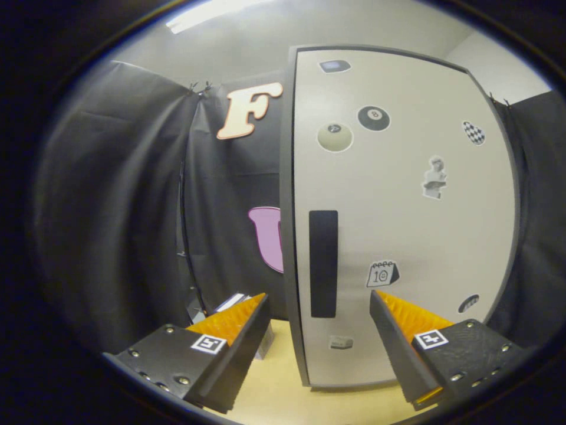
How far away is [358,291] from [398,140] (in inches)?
8.79

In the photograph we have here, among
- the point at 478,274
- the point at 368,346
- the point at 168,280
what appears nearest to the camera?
the point at 478,274

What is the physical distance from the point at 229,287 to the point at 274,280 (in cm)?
24.1

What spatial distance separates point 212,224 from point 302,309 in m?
0.66

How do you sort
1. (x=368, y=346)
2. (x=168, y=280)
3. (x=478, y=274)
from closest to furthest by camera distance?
(x=478, y=274), (x=368, y=346), (x=168, y=280)

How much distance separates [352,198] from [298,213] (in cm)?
6.5

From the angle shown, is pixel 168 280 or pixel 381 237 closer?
pixel 381 237

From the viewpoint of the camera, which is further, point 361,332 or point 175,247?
point 175,247

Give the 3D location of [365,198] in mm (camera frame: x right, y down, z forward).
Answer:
(93, -20, 204)

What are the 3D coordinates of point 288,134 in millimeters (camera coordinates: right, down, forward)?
(3, -108, 220)

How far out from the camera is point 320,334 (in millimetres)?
233

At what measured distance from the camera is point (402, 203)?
0.630 feet

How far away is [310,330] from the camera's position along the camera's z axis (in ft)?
0.77

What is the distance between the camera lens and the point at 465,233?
0.17 metres

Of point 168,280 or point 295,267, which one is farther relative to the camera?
point 168,280

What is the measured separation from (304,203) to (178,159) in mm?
838

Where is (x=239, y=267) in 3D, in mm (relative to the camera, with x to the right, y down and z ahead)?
(-193, 261, 774)

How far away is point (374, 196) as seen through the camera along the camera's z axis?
20.1 centimetres

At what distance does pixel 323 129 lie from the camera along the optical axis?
21.2 cm

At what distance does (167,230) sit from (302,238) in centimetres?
80.2

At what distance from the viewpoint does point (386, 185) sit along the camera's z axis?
0.645ft

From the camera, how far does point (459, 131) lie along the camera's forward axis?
0.16 m

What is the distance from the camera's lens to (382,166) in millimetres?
196
